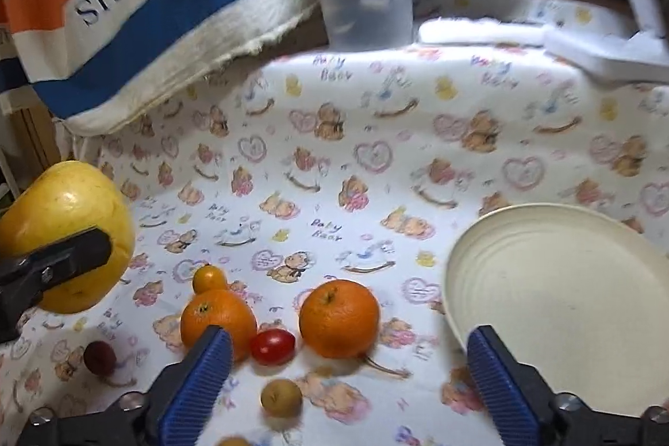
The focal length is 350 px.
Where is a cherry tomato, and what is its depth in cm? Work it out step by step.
Location: (273, 346)
Edges: (250, 347), (295, 347)
Size in the image = 295 - 250 = 45 px
Real size: about 2.8 cm
Distance = focal length * real size / size in the image = 350 * 2.8 / 45 = 21.8 cm
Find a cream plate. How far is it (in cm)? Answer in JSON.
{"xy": [575, 300], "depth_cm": 21.0}
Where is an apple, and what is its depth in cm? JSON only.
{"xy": [72, 203], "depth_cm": 12.9}
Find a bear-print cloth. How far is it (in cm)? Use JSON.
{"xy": [408, 168], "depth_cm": 30.5}
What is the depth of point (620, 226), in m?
0.23
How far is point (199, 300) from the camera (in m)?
0.21
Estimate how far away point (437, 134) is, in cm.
27.6
